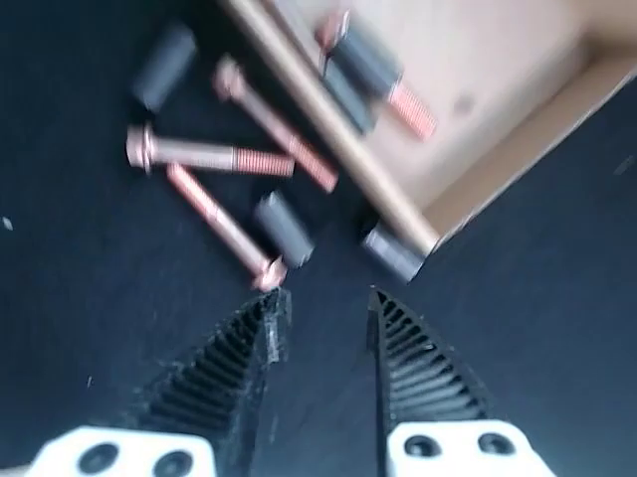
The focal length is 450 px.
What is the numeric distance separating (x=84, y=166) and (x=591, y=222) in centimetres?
27.8

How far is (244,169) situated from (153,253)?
62 millimetres

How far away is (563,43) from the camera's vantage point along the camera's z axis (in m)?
0.244

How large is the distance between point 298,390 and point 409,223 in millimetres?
114

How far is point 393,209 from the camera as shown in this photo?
0.706ft

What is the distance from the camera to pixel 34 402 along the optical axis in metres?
0.227

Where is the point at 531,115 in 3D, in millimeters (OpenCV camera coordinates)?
(110, -67, 245)

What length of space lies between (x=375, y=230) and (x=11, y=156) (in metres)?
0.175

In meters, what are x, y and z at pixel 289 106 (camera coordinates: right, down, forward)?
(-0.020, -0.066, 0.223)

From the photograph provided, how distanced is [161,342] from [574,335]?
24.3cm

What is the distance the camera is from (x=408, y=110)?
234 mm

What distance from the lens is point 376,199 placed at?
0.233 meters

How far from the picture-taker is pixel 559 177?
25.9 cm

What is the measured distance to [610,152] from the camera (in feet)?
0.864

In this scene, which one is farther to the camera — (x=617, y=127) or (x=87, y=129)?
(x=617, y=127)

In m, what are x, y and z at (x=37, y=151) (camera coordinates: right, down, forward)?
(-0.134, -0.040, 0.206)

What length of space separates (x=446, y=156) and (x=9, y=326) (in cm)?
23.7

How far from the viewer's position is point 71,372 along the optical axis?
227 mm

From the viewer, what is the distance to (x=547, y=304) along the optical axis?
27.1 centimetres
